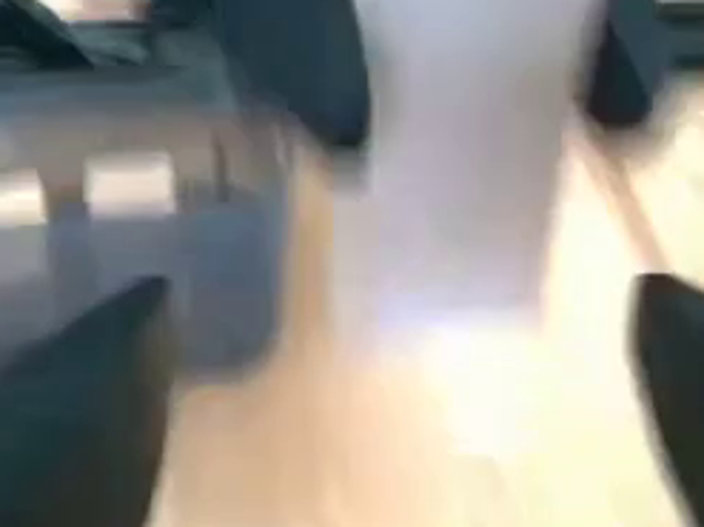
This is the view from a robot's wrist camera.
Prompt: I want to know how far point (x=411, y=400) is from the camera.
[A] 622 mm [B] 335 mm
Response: B

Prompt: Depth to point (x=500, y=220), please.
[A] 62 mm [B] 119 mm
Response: B

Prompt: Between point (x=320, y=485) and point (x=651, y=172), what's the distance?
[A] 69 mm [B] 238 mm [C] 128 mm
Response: B

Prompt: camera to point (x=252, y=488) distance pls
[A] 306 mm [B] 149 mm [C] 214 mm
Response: A

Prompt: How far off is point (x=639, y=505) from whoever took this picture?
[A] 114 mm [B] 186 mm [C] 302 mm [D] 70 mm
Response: C

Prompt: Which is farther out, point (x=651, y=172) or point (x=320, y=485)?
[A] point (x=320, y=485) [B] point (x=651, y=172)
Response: B

